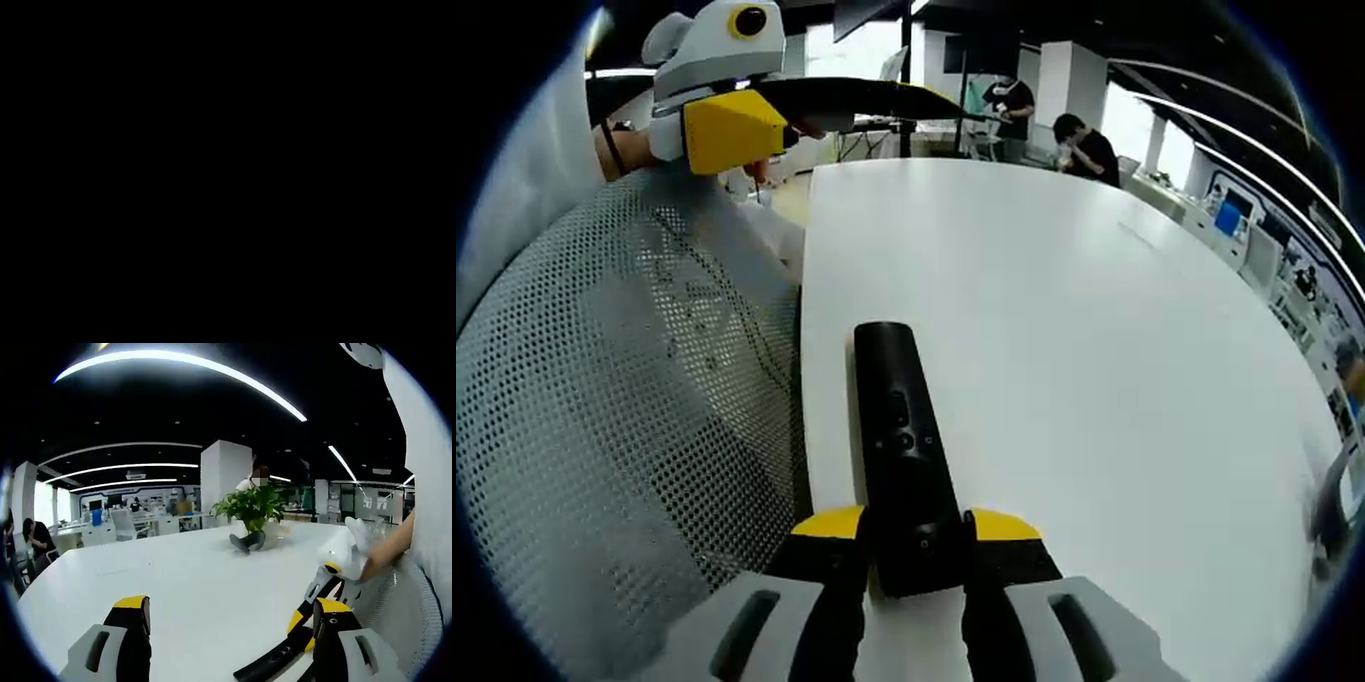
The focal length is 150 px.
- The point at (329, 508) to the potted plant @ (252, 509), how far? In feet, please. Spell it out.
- nineteen feet
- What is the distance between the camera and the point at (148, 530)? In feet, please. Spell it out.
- nine feet
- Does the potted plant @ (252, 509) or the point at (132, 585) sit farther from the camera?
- the potted plant @ (252, 509)
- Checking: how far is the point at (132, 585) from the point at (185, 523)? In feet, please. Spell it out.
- eleven feet
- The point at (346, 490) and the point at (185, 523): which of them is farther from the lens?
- the point at (346, 490)
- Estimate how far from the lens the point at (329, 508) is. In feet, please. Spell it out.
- sixteen feet
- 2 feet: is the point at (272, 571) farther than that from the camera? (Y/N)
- N
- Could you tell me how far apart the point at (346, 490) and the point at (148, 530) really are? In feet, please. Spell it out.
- twenty-one feet
